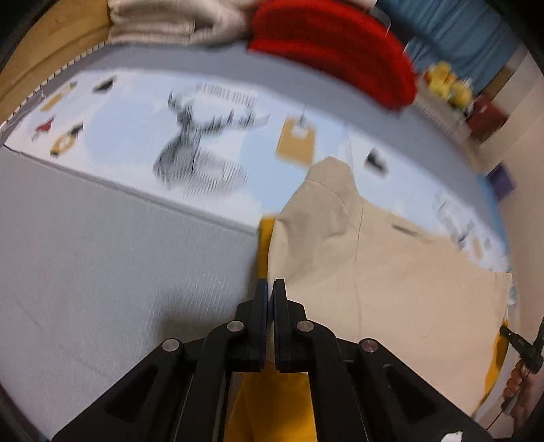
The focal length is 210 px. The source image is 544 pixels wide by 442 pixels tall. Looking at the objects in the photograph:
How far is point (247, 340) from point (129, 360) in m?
0.15

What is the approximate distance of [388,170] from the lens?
358mm

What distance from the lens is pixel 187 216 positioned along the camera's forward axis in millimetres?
206

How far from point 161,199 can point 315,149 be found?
0.777 ft

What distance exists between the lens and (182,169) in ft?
0.74

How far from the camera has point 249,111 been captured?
308 mm

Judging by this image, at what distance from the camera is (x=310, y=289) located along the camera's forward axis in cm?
19.0

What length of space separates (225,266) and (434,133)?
1.05 m

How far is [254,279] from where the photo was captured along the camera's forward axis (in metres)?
0.20

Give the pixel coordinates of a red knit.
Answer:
(333, 44)

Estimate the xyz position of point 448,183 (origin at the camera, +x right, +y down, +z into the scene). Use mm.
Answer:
(557, -150, 468)

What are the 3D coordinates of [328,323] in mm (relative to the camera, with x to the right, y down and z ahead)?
(57, 90, 184)

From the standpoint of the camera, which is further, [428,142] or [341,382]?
[428,142]

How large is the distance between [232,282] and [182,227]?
2.94 inches

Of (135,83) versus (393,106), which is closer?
(135,83)

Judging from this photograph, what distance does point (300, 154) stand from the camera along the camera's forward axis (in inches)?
11.57

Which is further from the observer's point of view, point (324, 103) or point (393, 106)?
point (393, 106)

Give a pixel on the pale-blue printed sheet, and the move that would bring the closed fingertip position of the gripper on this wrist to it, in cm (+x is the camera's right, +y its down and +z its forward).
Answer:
(135, 112), offset (-21.7, -22.5, 11.6)

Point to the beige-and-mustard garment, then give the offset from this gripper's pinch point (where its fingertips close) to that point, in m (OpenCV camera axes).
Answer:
(374, 272), offset (0.123, 0.014, 0.094)

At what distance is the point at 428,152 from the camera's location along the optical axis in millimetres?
505
